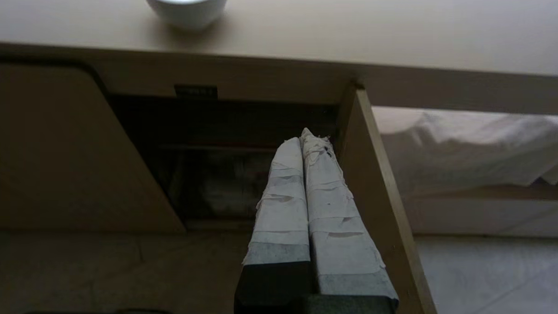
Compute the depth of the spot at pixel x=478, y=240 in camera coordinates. 126.2 centimeters.
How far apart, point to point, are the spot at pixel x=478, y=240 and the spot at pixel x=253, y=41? Looks like 132.8 centimeters.
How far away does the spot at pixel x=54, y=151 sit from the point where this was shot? The spot at pixel x=54, y=151 sits about 60.7 centimeters away.
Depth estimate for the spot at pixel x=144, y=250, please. Depth: 114.3 centimeters.
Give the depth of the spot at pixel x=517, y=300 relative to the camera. Somewhere near 115.5 centimeters.
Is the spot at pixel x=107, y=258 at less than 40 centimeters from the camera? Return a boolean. false
